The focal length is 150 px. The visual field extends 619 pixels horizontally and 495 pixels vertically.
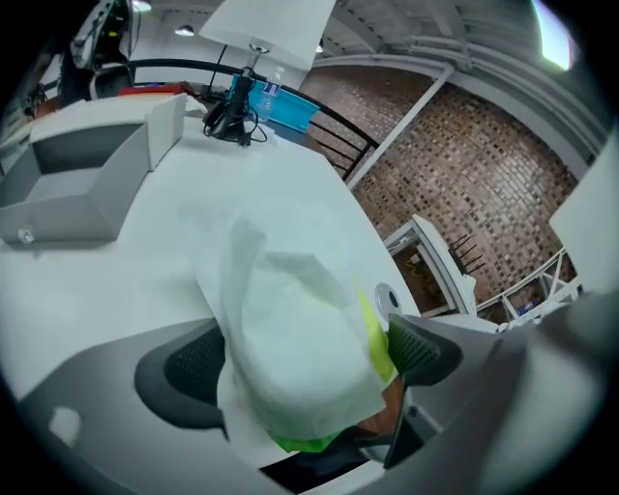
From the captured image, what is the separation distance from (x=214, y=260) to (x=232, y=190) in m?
0.108

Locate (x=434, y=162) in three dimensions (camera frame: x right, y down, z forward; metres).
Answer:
(1.428, -0.973, 1.237)

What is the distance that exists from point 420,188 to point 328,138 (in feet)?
5.420

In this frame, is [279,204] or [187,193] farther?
[279,204]

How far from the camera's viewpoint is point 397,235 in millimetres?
996

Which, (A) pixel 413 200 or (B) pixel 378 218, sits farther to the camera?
(B) pixel 378 218

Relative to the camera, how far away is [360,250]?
0.245m

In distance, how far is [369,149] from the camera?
186.7 centimetres

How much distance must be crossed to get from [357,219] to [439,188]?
1.736m

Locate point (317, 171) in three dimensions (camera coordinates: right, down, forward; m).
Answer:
(0.017, -0.202, 0.363)

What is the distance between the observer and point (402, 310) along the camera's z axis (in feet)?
0.695

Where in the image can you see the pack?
[300,338]

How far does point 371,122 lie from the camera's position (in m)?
1.838

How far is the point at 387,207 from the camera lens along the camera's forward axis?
1.819m

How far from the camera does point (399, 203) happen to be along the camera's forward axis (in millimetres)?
1667

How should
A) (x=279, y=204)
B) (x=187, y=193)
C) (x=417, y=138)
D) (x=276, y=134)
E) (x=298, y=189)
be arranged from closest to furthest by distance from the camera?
(x=187, y=193) < (x=279, y=204) < (x=298, y=189) < (x=276, y=134) < (x=417, y=138)

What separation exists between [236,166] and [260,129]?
177 millimetres

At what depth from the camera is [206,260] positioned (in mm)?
114
